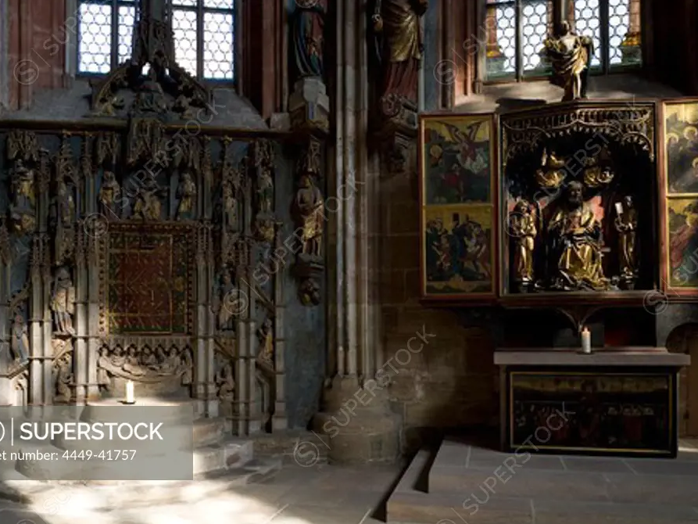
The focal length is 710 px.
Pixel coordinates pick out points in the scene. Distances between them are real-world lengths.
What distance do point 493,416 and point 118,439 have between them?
4.51 metres

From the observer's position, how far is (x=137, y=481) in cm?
726

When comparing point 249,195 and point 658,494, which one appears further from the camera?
point 249,195

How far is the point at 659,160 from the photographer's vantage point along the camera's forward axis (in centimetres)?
754

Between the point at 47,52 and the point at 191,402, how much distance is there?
16.5 ft

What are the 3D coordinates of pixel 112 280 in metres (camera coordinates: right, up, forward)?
(-2.99, -0.23, 9.03)

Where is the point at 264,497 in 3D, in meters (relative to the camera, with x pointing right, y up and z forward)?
(-0.85, -2.36, 7.14)

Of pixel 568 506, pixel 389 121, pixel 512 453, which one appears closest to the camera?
pixel 568 506

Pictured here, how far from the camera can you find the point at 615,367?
7.15 meters

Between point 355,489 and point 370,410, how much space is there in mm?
1547

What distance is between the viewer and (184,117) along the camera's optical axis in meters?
9.26

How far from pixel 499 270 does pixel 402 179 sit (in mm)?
2038

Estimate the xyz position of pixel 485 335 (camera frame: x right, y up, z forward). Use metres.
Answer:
(1.74, -0.94, 8.99)

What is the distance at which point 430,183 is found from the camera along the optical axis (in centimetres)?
823

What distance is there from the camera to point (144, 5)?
955 centimetres

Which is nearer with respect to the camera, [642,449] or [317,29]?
[642,449]

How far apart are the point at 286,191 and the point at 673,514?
5838 millimetres

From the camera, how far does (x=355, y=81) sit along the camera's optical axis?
917cm

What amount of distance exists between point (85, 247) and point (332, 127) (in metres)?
3.46

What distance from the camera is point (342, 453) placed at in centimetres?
860

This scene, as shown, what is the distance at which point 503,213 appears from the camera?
8.14 m

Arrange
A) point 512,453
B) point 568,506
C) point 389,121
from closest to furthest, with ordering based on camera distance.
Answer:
point 568,506 < point 512,453 < point 389,121

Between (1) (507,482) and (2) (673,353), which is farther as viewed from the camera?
(2) (673,353)
